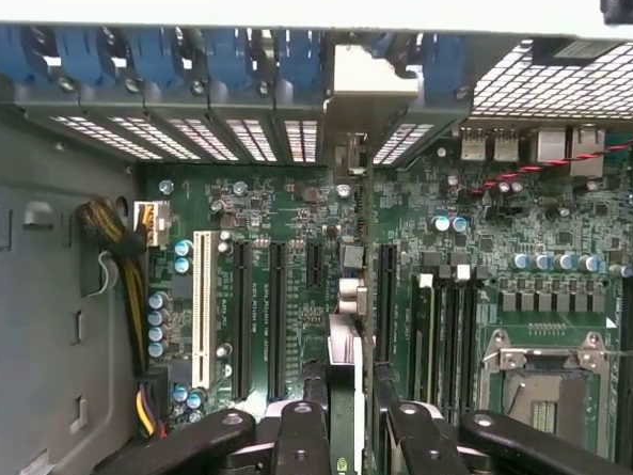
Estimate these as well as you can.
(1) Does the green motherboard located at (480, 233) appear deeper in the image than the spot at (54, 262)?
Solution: Yes.
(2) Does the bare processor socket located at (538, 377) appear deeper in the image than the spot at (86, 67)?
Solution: Yes.
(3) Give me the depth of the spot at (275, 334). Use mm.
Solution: The depth is 238mm.
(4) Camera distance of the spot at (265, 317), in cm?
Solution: Somewhere near 24.0cm.
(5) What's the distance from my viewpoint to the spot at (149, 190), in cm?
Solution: Looks like 24.0cm.
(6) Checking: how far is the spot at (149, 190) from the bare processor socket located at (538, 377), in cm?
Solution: Around 24.9cm.
